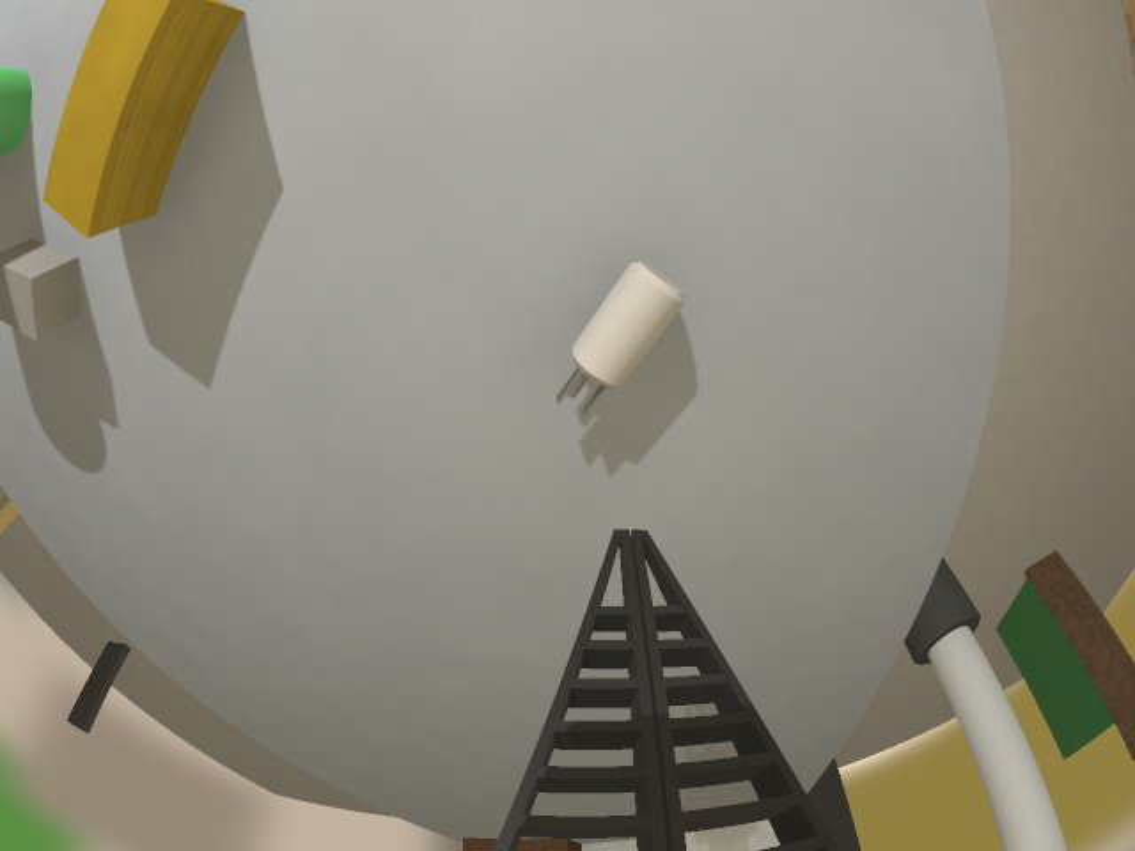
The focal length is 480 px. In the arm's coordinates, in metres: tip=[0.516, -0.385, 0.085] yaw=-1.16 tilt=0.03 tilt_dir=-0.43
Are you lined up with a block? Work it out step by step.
Block: pixel (148, 123)
Where the gripper would land: (603, 385)
Error right in the image ≈ -0.193 m
Error up in the image ≈ 0.125 m
Image right, in the arm's axes = (cos(yaw), sin(yaw)) = (cos(-1.16), sin(-1.16)) = (0.399, -0.917)
Image up, in the arm's axes = (-sin(yaw), cos(yaw)) = (0.917, 0.399)
Move = error right × image right + error up × image up = -0.193 × (0.399, -0.917) + 0.125 × (0.917, 0.399) = (0.038, 0.227) m
Target = tip + move = (0.516, -0.385) + (0.038, 0.227) = (0.554, -0.158) m
Distance to move = √(0.038² + 0.227²) = 0.230 m
Lined up (within 0.02 m)? 0.230 ≥ 0.02, so no
